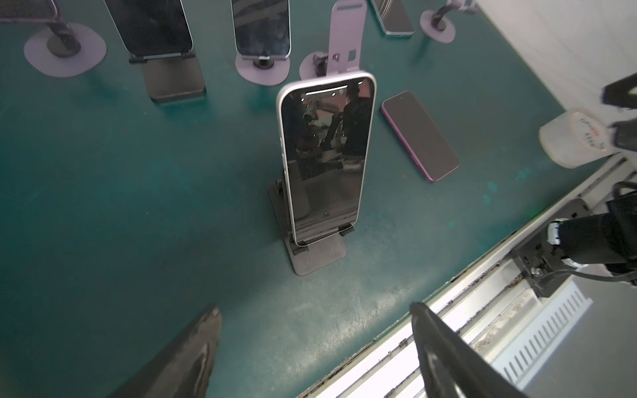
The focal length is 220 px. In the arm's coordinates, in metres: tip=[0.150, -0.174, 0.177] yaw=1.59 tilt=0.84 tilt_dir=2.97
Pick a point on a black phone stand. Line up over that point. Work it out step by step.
Black phone stand: at (310, 257)
Going straight down, the gripper lands at: (281, 294)
Offset right in the picture: about 0.033 m
Offset up in the picture: about 0.037 m
Picture right, in the arm's axes = (cos(yaw), sin(yaw)) = (cos(1.59), sin(1.59)) = (-0.019, 1.000)
Picture up, in the arm's axes = (-sin(yaw), cos(yaw)) = (-1.000, -0.019)
Move = offset right * picture right + offset up * picture up = 0.033 * (-0.019, 1.000) + 0.037 * (-1.000, -0.019) = (-0.038, 0.032) m
Target = tip + move = (0.150, -0.174) + (-0.038, 0.032) = (0.112, -0.142) m
Length of the move = sqrt((-0.038)^2 + 0.032^2) = 0.050 m
Lined up already (within 0.02 m)? 0.050 >= 0.02, so no
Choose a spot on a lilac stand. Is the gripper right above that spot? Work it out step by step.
Lilac stand: at (56, 67)
Going straight down, the gripper lands at: (281, 294)
Offset right in the picture: about -0.295 m
Offset up in the picture: about 0.254 m
Picture right, in the arm's axes = (cos(yaw), sin(yaw)) = (cos(1.59), sin(1.59)) = (-0.019, 1.000)
Picture up, in the arm's axes = (-sin(yaw), cos(yaw)) = (-1.000, -0.019)
Move = offset right * picture right + offset up * picture up = -0.295 * (-0.019, 1.000) + 0.254 * (-1.000, -0.019) = (-0.248, -0.300) m
Target = tip + move = (0.150, -0.174) + (-0.248, -0.300) = (-0.098, -0.474) m
Length of the move = sqrt((-0.248)^2 + (-0.300)^2) = 0.389 m
Lined up (within 0.02 m)? 0.389 >= 0.02, so no
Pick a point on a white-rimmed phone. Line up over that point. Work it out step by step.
White-rimmed phone: at (323, 106)
Going straight down, the gripper lands at: (281, 294)
Offset right in the picture: about 0.011 m
Offset up in the picture: about 0.115 m
Picture right, in the arm's axes = (cos(yaw), sin(yaw)) = (cos(1.59), sin(1.59)) = (-0.019, 1.000)
Picture up, in the arm's axes = (-sin(yaw), cos(yaw)) = (-1.000, -0.019)
Move = offset right * picture right + offset up * picture up = 0.011 * (-0.019, 1.000) + 0.115 * (-1.000, -0.019) = (-0.115, 0.009) m
Target = tip + move = (0.150, -0.174) + (-0.115, 0.009) = (0.035, -0.165) m
Length of the move = sqrt((-0.115)^2 + 0.009^2) = 0.115 m
Lined up already (within 0.02 m)? 0.115 >= 0.02, so no
